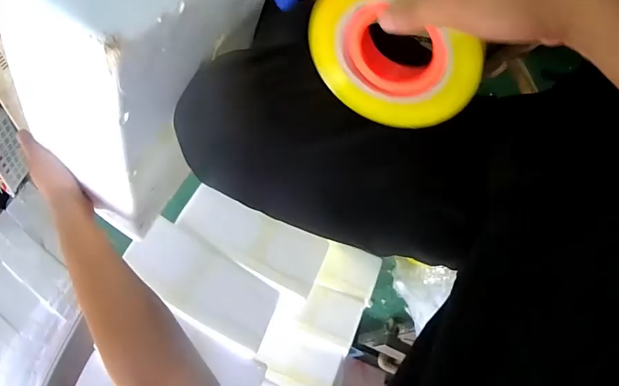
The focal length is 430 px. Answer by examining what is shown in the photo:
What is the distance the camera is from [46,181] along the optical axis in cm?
42.7

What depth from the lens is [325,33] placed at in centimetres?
29.2

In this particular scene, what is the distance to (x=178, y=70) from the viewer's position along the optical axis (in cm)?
34.4

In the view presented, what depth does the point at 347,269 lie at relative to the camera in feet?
4.317

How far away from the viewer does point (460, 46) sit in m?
0.254

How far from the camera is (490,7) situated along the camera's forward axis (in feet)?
0.664

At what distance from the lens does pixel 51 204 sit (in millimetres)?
425

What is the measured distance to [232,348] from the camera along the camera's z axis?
32.25 inches

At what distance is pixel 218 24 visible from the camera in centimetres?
35.9
